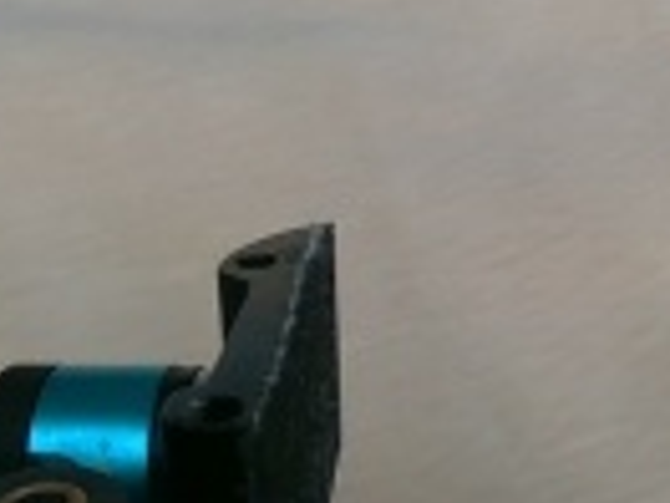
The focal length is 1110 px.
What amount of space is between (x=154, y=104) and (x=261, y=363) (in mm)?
146

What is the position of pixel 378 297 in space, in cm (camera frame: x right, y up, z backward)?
(0.8, -0.8, -19.6)

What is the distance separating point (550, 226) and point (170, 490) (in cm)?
13.7

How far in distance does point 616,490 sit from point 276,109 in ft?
0.322

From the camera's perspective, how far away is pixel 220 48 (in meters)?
0.229

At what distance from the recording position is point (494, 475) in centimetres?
17.8

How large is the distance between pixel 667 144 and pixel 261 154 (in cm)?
7.9

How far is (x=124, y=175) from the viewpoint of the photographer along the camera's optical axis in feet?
0.697

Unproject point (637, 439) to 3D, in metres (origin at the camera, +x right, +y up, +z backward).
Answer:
(0.051, -0.031, -0.180)

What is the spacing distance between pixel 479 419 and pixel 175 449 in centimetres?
11.5

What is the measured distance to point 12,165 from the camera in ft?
0.703

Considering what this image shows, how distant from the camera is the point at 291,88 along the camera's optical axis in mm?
222

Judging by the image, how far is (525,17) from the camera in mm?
231

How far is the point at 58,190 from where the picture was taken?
0.211 m

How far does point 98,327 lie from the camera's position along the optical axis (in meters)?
0.195

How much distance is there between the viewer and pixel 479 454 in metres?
0.180

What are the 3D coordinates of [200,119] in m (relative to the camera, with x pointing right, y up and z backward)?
(-0.026, 0.026, -0.219)
